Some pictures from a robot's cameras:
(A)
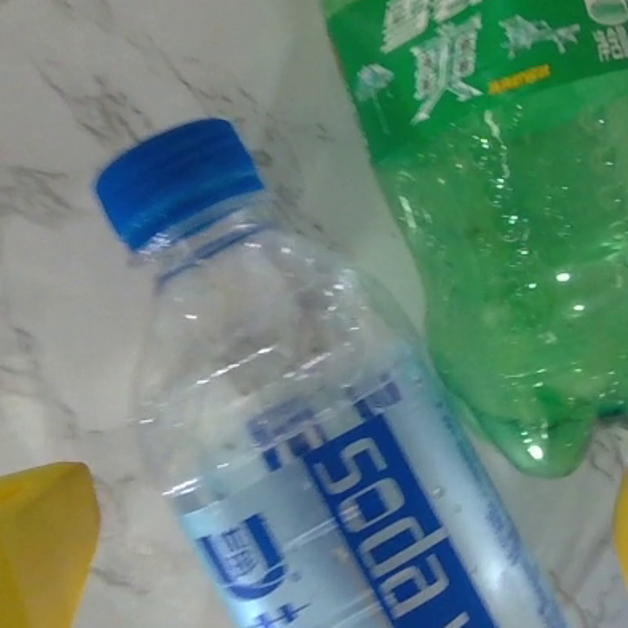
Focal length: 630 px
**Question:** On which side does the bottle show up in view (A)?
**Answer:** right

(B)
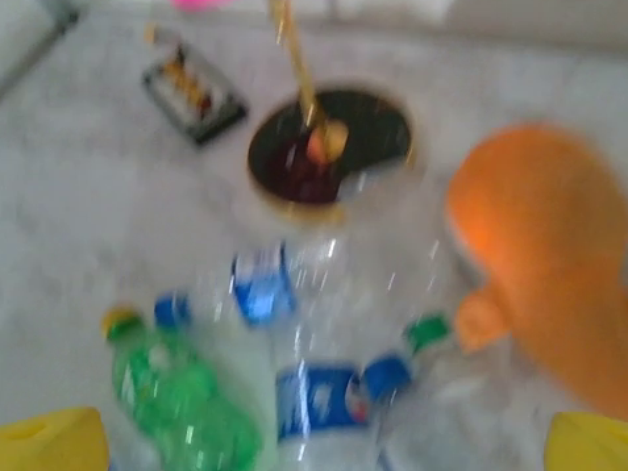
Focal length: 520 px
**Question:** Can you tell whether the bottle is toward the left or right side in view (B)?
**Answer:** left

